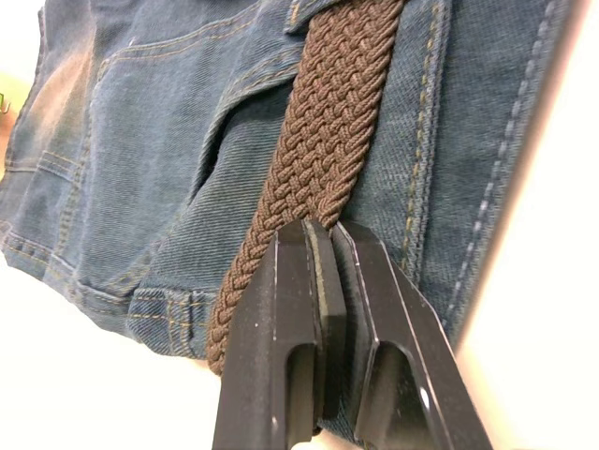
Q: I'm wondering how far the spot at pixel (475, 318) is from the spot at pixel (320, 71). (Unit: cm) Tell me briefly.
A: 7.0 cm or so.
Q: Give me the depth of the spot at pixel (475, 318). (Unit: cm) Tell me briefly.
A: Looks like 8.0 cm.
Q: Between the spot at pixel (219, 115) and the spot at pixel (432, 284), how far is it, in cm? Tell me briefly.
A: approx 8.2 cm
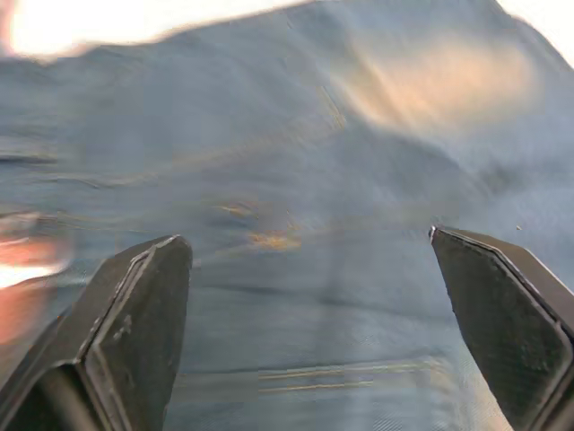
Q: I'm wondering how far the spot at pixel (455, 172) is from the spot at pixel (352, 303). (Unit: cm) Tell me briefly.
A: 11.2 cm or so.
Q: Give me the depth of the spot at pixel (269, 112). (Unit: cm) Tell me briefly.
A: Looks like 25.2 cm.
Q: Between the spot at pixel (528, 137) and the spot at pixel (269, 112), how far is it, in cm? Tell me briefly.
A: approx 17.9 cm
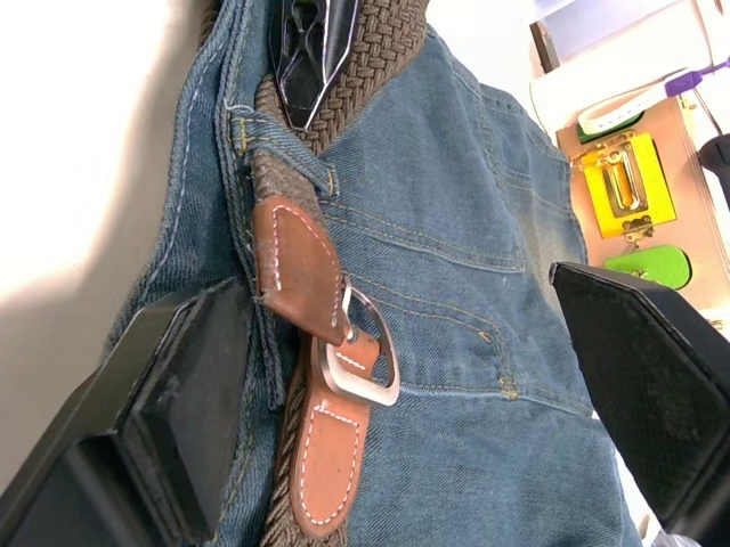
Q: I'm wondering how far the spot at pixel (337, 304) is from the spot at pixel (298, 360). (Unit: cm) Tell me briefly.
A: 2.0 cm or so.
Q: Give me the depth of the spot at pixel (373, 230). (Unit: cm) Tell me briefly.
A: Looks like 18.3 cm.
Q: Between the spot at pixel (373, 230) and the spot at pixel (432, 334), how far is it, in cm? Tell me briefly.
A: approx 5.2 cm
